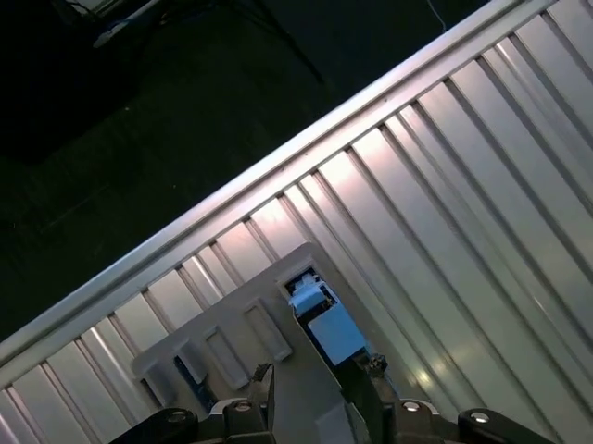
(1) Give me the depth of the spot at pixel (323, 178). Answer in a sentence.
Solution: The camera is separated from the spot at pixel (323, 178) by 0.354 m.
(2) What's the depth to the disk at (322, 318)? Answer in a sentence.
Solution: From the lens, the disk at (322, 318) is about 0.191 m away.
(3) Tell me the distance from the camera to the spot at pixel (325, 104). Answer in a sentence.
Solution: The camera depth at the spot at pixel (325, 104) is 1.168 m.
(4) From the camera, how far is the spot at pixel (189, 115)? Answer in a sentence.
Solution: The camera depth at the spot at pixel (189, 115) is 1.169 m.
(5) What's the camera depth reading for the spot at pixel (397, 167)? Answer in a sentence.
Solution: Seen from the camera, the spot at pixel (397, 167) lies at a depth of 0.353 m.
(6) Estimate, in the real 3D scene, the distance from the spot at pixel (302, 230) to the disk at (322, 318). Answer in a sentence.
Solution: The vector from the spot at pixel (302, 230) to the disk at (322, 318) has a length of 0.168 m.
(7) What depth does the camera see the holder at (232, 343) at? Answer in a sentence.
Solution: The image puts the holder at (232, 343) at a depth of 0.336 m.
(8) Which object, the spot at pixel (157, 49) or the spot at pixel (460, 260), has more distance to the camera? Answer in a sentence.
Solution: Checking the spot at pixel (157, 49) against the spot at pixel (460, 260), the farther from the camera turns out to be the spot at pixel (157, 49).
